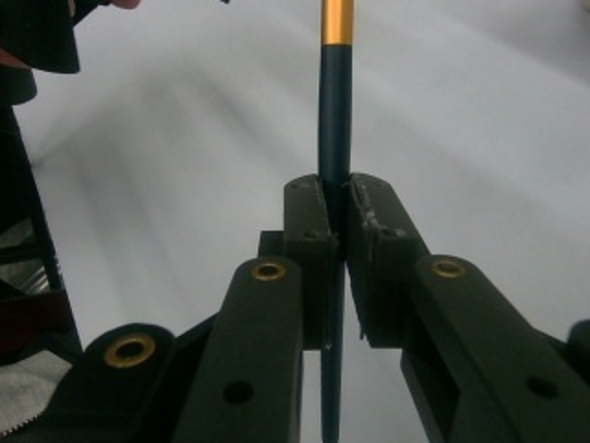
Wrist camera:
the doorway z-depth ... not in the image
